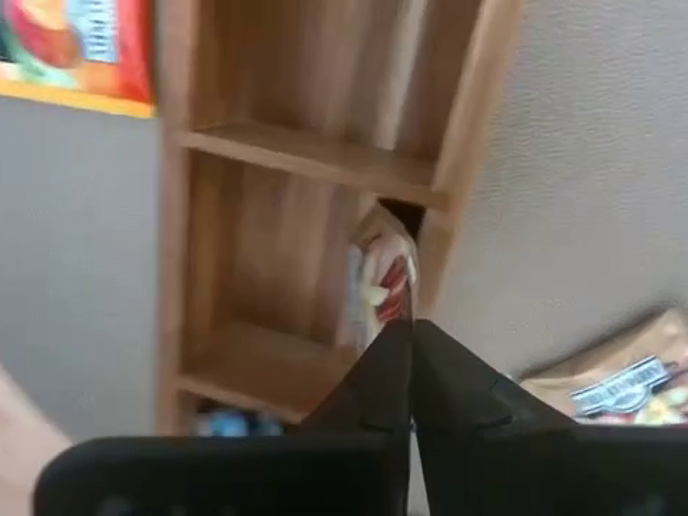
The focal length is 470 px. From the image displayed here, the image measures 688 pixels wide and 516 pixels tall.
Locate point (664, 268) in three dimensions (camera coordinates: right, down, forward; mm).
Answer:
(106, 4, 148)

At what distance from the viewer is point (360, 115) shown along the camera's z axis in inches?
5.73

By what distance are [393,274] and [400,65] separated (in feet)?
0.210

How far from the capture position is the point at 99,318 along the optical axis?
0.693 ft

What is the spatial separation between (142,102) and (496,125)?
0.120m

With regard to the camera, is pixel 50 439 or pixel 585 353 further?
pixel 50 439

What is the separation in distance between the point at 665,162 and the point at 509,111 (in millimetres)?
50

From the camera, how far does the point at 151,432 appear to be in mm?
231

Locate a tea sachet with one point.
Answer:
(377, 284)

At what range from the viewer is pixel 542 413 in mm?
62

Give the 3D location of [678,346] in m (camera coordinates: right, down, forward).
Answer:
(0.114, 0.030, 0.152)

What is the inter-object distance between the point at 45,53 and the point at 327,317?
136mm

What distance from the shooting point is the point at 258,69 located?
0.148m

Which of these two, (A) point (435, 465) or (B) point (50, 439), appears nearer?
(A) point (435, 465)

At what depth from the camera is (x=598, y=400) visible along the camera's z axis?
16.7 centimetres

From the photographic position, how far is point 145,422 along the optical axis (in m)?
0.229

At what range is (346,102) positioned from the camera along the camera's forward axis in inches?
5.72

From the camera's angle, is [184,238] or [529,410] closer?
[529,410]
